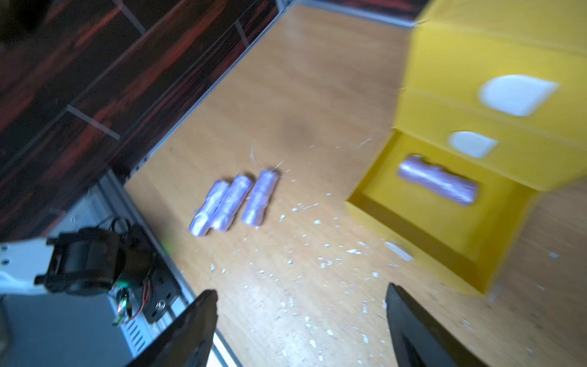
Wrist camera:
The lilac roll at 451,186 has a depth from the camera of 29.9cm.
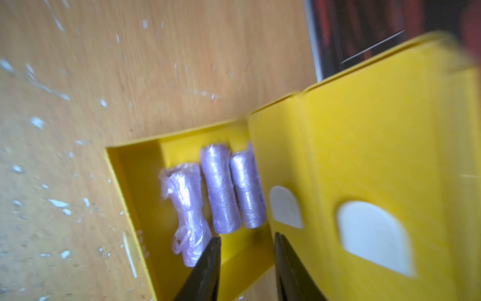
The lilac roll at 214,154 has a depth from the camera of 21.6cm.
